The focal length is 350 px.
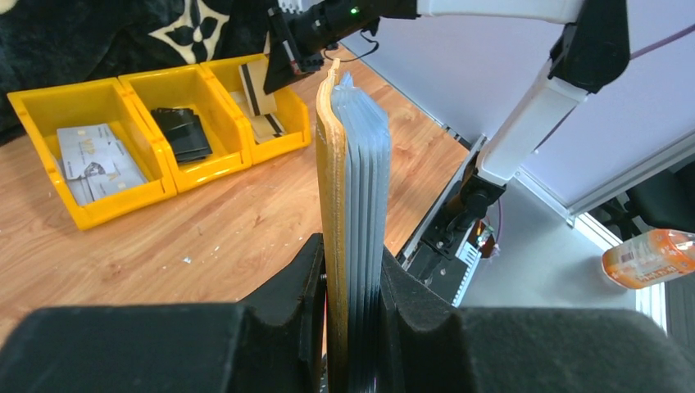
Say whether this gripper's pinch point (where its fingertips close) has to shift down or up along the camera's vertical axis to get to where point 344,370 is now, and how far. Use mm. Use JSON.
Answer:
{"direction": "down", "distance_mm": 31}

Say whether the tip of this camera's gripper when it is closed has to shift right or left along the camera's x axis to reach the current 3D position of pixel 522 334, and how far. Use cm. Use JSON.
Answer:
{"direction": "right", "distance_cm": 1.7}

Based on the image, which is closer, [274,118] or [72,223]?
[72,223]

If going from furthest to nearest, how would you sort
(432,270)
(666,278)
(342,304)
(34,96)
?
1. (666,278)
2. (432,270)
3. (34,96)
4. (342,304)

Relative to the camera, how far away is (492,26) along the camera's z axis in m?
0.753

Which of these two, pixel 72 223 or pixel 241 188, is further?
pixel 241 188

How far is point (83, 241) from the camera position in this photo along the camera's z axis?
44.0 centimetres

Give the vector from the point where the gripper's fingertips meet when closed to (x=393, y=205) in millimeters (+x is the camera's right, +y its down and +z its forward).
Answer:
(76, -8, 522)

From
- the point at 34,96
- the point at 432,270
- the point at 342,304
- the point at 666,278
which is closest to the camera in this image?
the point at 342,304

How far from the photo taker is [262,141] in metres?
0.619

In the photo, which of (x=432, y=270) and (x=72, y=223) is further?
(x=432, y=270)

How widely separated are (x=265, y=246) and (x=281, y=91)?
276 millimetres

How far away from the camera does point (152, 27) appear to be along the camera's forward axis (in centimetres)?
50.0

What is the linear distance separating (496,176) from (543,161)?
1.248ft

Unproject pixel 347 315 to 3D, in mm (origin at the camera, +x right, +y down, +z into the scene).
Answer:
(-2, 31, 94)

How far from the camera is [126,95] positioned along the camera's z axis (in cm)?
48.3

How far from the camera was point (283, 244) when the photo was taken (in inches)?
21.39

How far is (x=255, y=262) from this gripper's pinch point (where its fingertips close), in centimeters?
39.6

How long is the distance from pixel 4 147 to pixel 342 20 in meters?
0.476

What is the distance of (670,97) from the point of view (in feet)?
2.150

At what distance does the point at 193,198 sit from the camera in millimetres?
525

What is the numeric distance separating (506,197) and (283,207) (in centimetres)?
52.7

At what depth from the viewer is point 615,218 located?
7.378 feet

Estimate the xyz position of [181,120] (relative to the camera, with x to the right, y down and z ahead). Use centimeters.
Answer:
(-27.9, -12.9, 56.9)

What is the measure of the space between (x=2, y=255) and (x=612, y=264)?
1.063 meters

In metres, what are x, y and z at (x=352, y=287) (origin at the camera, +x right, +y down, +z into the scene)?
(0.000, 0.023, 0.092)

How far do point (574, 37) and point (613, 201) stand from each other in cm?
245.0
